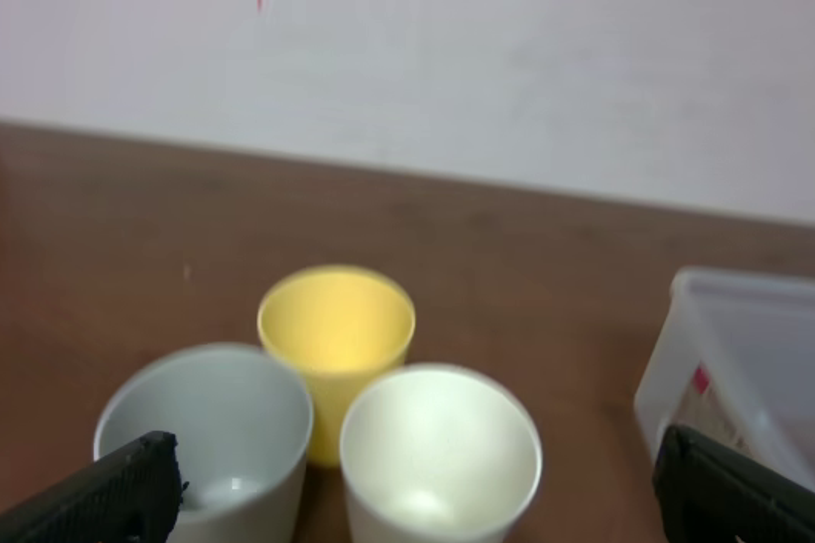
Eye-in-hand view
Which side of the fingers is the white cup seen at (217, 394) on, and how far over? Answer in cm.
left: 8.6 cm

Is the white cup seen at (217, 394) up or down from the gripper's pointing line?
down

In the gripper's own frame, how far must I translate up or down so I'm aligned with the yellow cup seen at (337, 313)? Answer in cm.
down: 7.1 cm

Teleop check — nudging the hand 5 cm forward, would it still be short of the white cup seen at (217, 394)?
yes

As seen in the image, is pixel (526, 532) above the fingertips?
no

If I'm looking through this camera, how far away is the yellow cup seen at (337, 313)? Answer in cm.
28.5 cm

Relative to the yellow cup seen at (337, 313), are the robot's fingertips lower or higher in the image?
lower

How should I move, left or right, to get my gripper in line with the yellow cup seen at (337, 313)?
left

